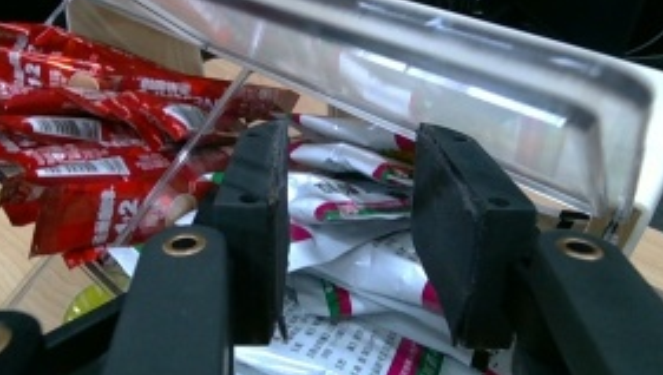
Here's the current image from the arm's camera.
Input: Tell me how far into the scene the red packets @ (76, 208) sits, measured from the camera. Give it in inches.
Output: 6.6 in
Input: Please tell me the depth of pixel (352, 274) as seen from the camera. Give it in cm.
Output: 15.8 cm
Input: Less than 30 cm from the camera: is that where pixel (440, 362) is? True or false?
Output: true
